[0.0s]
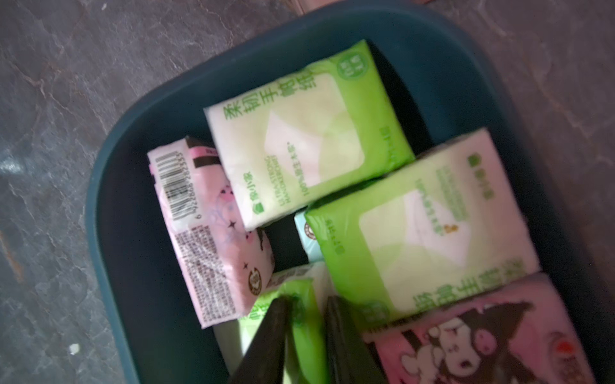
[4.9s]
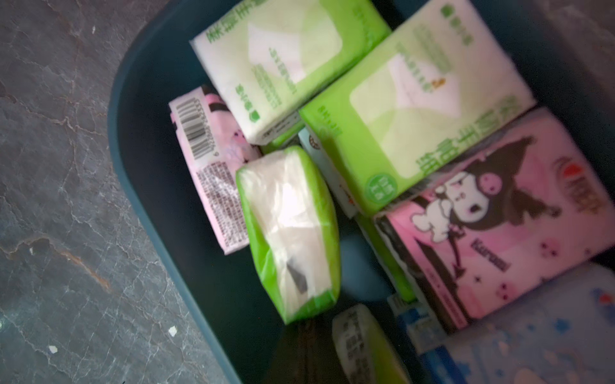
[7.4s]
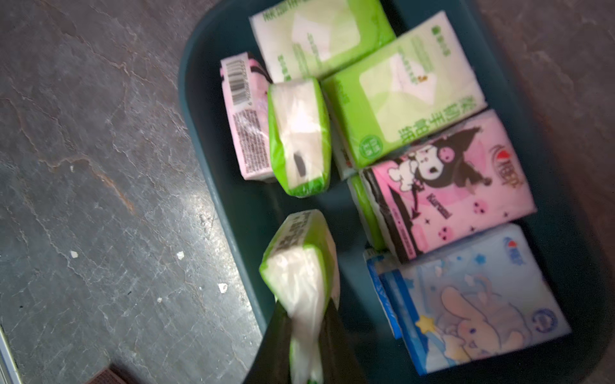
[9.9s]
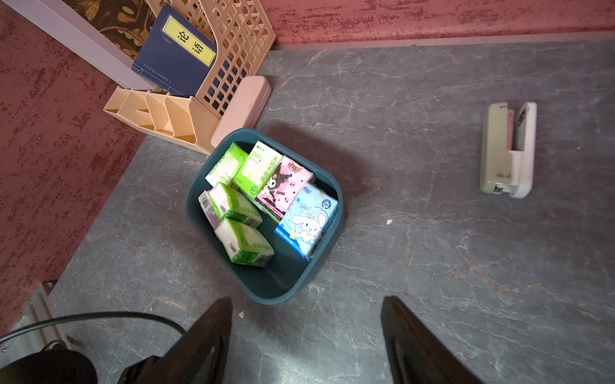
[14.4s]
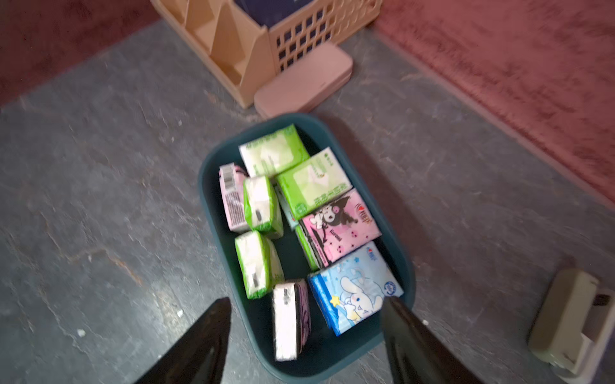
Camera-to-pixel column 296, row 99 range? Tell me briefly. About 32.0 centimeters.
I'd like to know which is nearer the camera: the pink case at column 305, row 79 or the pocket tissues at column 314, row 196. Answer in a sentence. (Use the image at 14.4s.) The pocket tissues are the nearer one.
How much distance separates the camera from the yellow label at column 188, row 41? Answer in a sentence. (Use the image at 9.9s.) Its depth is about 42.5 centimeters.
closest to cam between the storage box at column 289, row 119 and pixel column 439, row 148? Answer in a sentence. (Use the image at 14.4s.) The storage box at column 289, row 119 is the nearer one.
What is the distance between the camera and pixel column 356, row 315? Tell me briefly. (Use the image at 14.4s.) 19.8 centimeters, roughly.
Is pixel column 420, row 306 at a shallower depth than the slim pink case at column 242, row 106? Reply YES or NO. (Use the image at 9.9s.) YES
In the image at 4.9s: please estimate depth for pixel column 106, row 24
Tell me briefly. 17.2 centimeters or so.
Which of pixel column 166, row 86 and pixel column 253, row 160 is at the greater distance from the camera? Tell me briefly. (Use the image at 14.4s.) Pixel column 166, row 86, by depth.
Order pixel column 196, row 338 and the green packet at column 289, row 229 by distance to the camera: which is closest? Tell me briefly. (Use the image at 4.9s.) the green packet at column 289, row 229
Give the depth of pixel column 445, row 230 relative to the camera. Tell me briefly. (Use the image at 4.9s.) 8.3 centimeters or so.
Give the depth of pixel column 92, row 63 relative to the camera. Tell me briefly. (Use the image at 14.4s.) Roughly 40.0 centimeters.
